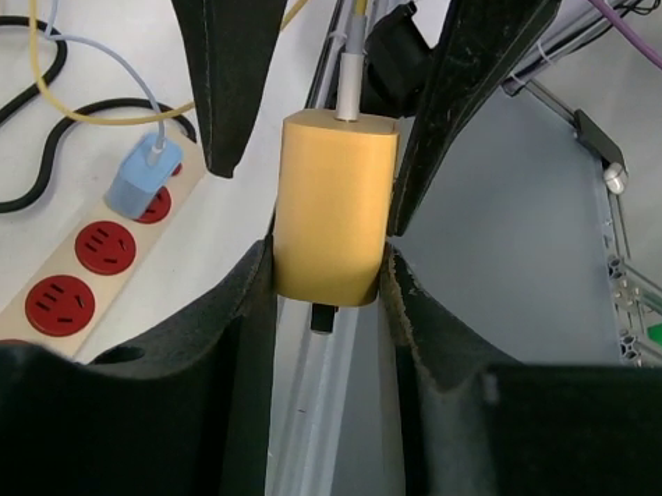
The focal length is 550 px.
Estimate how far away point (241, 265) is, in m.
0.124
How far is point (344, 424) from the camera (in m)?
0.423
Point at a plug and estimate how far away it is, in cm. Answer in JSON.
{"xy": [148, 167], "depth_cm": 33.8}
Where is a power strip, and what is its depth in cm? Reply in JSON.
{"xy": [67, 298], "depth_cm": 31.8}
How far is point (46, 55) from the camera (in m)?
0.410
